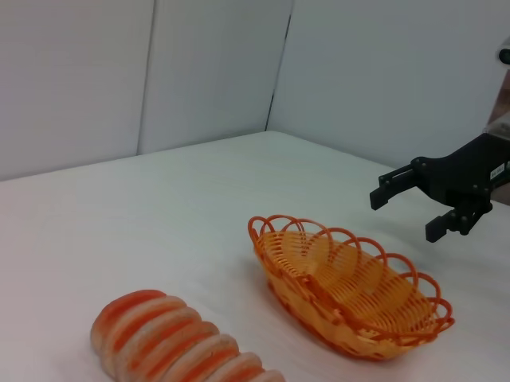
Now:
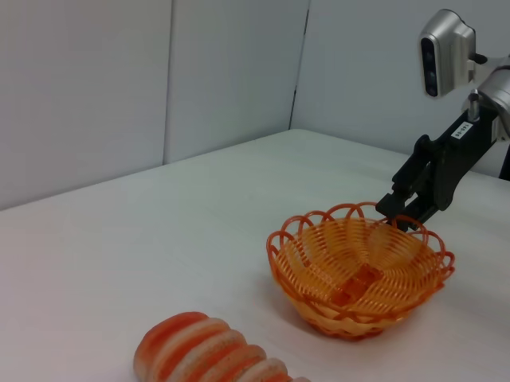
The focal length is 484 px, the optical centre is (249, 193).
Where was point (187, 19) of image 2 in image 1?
[170, 14]
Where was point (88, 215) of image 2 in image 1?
[57, 197]
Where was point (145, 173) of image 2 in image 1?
[118, 162]
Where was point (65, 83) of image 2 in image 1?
[43, 66]
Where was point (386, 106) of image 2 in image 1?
[360, 114]
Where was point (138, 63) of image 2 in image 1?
[117, 52]
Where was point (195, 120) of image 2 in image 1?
[172, 114]
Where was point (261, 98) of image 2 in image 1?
[240, 98]
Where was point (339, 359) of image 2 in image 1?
[291, 344]
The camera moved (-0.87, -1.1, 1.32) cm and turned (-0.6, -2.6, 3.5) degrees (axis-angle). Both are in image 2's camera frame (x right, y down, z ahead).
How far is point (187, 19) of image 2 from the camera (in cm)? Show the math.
Same point in image 1: (170, 14)
Lens distortion: small
Corrected for the turn = (170, 14) rotated by (0.6, 2.6, -3.5) degrees = (181, 14)
Disparity in x = 181 - 187 = -6 px, too small to triangulate
Depth by eye ~ 60.1 cm
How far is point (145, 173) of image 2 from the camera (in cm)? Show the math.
Same point in image 1: (118, 162)
Lens distortion: small
Corrected for the turn = (118, 162) rotated by (0.6, 2.6, -3.5) degrees = (139, 165)
Disparity in y = 165 - 173 = -8 px, too small to triangulate
Depth by eye ~ 60.6 cm
